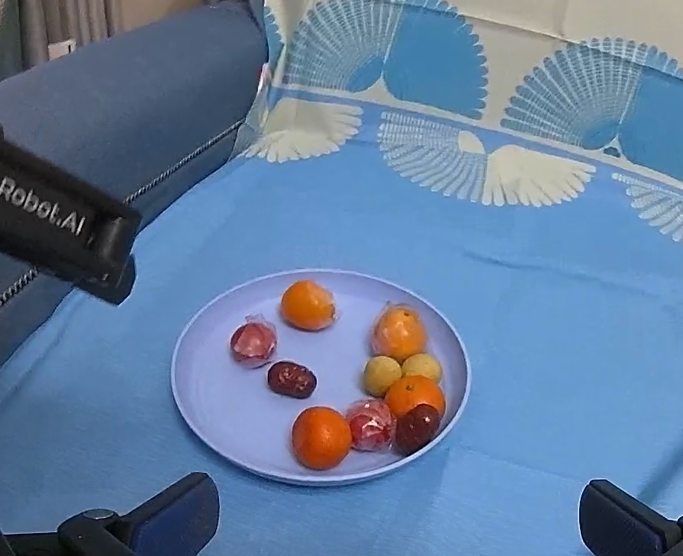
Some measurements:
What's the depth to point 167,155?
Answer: about 57.5 cm
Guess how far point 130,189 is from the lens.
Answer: about 52.7 cm
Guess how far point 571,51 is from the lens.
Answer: about 62.0 cm
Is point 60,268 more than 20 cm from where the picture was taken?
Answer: no
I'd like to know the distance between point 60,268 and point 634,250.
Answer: about 54.9 cm
